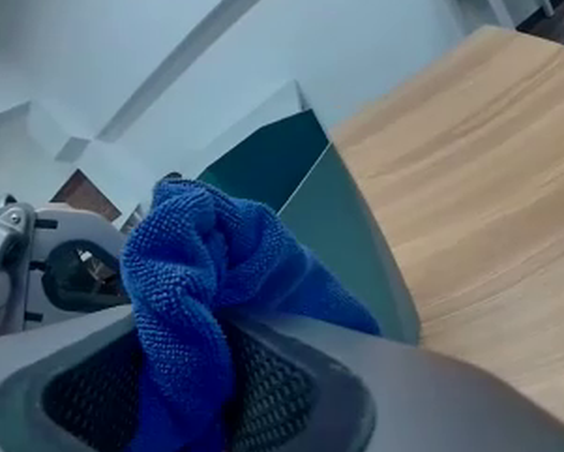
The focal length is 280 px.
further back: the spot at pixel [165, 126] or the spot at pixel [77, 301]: spot at pixel [165, 126]
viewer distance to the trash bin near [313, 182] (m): 0.20
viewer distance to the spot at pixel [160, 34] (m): 1.61
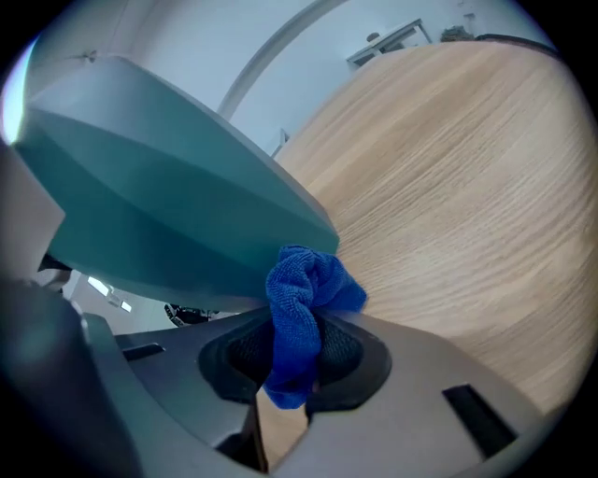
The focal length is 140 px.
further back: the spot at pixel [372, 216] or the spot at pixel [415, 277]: spot at pixel [372, 216]
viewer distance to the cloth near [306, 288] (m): 0.09
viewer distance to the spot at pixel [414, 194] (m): 0.10
